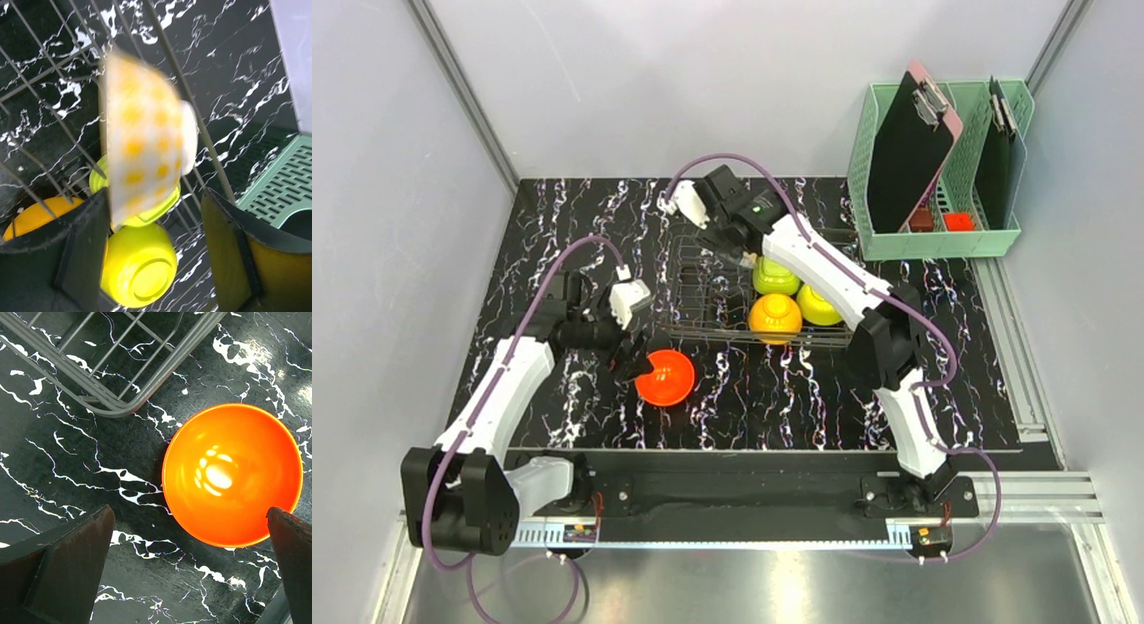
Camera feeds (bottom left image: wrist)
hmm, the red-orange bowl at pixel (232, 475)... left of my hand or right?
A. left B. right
B. right
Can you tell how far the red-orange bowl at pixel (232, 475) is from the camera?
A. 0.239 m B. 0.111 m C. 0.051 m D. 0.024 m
A. 0.239 m
